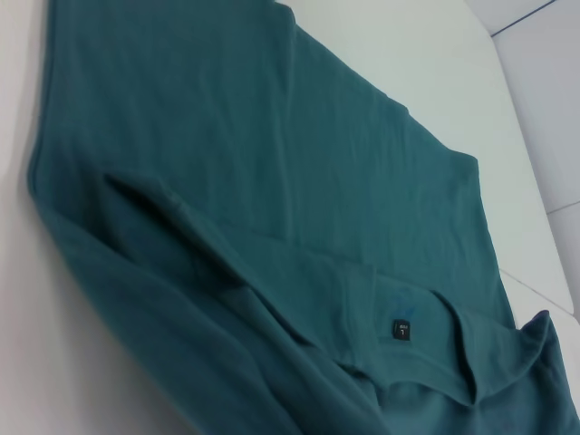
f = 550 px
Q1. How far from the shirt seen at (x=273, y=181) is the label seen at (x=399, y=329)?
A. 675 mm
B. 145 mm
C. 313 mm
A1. B

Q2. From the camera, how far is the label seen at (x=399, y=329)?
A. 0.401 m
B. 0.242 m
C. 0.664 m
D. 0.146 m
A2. A

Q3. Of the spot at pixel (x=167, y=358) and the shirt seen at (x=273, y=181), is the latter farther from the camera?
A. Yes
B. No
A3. A

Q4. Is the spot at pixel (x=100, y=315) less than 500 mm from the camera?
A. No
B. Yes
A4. B

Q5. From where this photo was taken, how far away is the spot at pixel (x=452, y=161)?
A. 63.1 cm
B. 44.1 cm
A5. A

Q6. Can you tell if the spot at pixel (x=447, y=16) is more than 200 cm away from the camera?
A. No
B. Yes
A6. A

